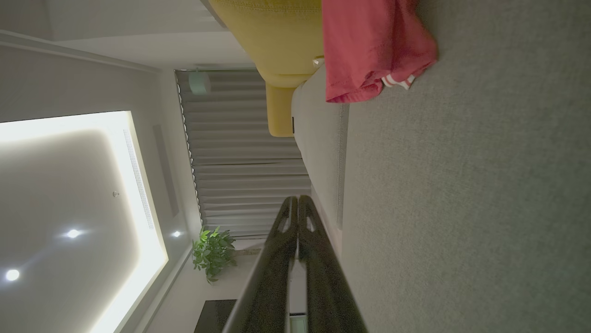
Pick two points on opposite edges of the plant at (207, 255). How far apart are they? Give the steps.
Real span ≈ 59.8 cm
Endpoints: (193, 256), (232, 254)
Apparent span = sqrt((232 - 193)^2 + (256 - 254)^2) = 39 px
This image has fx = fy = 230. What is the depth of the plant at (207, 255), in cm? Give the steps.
Depth = focal length * real span / apparent span = 230 * 59.8 / 39 = 352.7 cm
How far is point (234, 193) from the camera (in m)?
4.145
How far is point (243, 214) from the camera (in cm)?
430.4
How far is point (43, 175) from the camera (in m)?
1.736
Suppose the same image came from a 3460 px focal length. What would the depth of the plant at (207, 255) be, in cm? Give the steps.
Depth = focal length * real span / apparent span = 3460 * 59.8 / 39 = 5305.3 cm
